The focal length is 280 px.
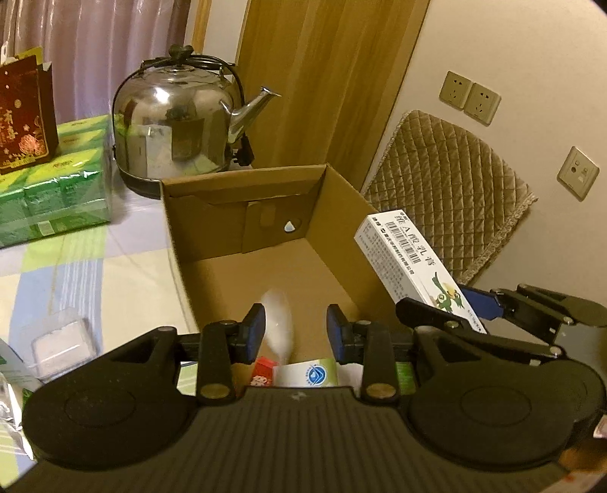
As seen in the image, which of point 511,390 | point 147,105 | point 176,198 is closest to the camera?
point 511,390

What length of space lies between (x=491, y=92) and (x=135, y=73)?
29.82 inches

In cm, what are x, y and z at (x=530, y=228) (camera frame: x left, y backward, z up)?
(-53.6, -49.6, 3.2)

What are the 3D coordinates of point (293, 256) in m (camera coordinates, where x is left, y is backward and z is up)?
(0.009, -0.402, -0.020)

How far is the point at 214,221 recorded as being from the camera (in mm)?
321

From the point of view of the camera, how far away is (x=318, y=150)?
0.742m

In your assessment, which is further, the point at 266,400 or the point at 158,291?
the point at 158,291

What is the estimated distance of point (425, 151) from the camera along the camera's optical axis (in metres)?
0.646

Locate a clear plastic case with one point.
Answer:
(60, 341)

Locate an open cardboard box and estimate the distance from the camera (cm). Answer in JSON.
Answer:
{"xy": [337, 212], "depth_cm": 35.7}

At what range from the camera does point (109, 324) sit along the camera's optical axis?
0.843 ft

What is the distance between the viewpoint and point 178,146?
40.4cm

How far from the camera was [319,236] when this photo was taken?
15.90 inches

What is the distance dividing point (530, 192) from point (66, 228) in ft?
2.778

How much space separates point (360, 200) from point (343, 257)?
85 millimetres

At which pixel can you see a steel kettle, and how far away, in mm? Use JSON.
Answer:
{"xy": [178, 121], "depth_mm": 381}

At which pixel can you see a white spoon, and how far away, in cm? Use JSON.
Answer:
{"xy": [279, 322], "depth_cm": 32.2}

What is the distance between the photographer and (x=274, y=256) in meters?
0.394

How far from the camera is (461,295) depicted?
0.174 m

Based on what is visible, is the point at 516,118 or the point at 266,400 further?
the point at 516,118

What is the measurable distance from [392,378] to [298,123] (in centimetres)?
67.3

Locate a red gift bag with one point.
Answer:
(22, 117)
